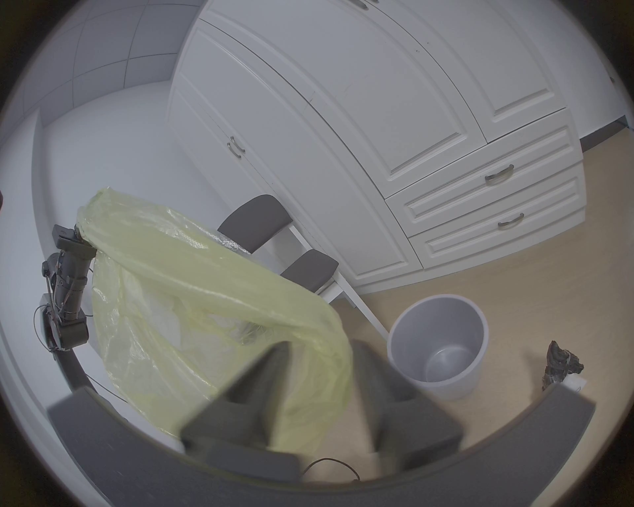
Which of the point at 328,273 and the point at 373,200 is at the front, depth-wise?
the point at 328,273
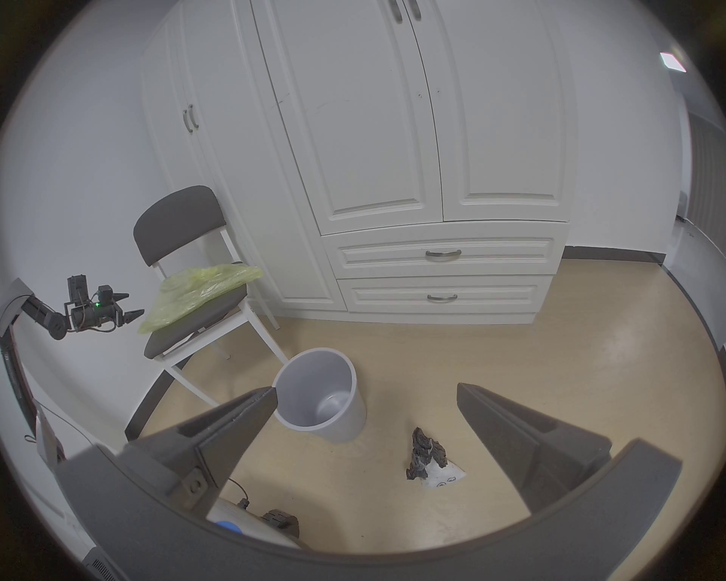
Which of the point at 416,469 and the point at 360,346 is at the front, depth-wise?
the point at 416,469
